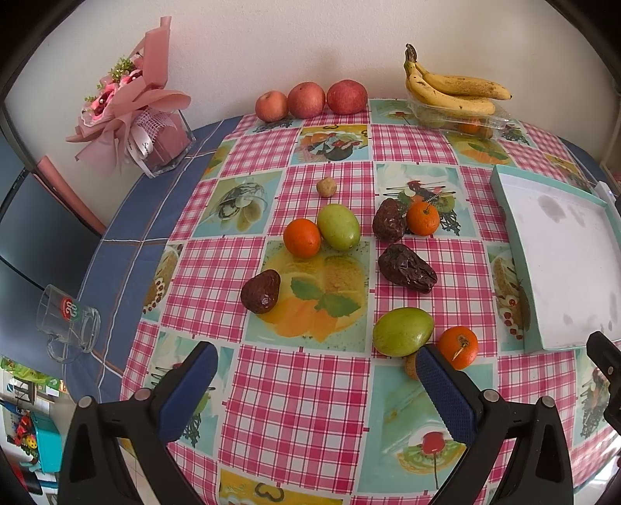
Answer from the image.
Would moving the small orange at [302, 237] a bit to the right, as the camera sees it, bring it sideways closer to the green fruit at [402, 330]? Answer: yes
If the small orange at [302, 237] were stacked directly on top of the green fruit at [402, 330], which way would the small orange at [302, 237] have to shift sideways in the image: right or left? Answer: right
